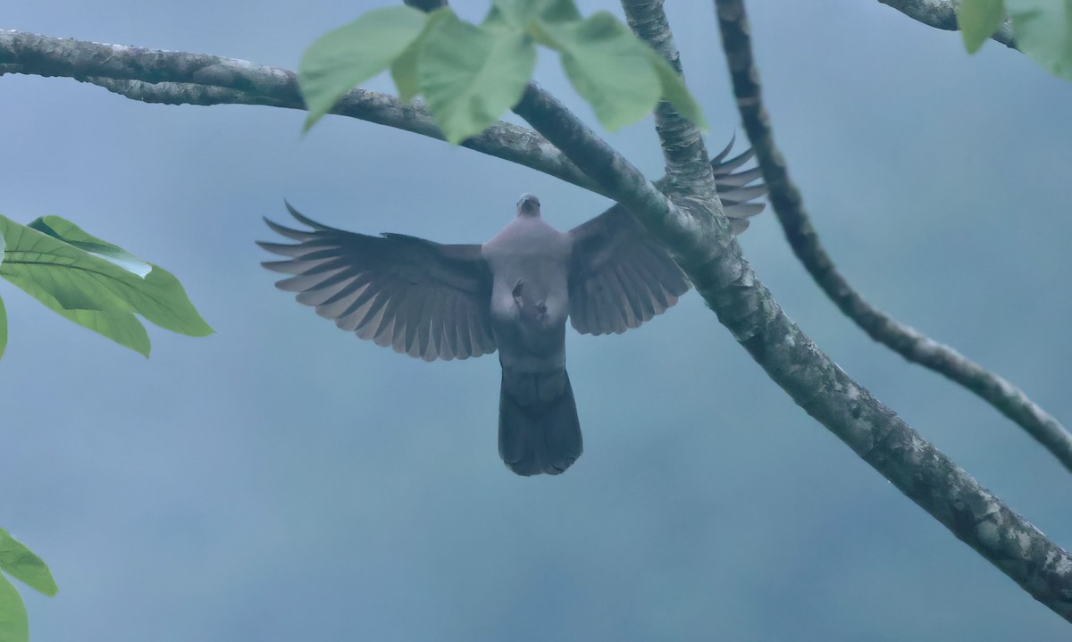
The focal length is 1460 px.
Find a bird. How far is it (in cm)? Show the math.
Pixel: (502, 299)
Endpoints: (279, 287), (746, 226)
Size in pixels = √((746 - 279)² + (287 - 226)²) = 471 px
True size ≈ 57.0 cm
Distance = focal length · true size / size in pixels = 1460 · 57.0 / 471 = 176.7 cm
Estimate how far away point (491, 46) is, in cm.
83.7
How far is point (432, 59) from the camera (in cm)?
83.4
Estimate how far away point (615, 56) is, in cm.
83.8
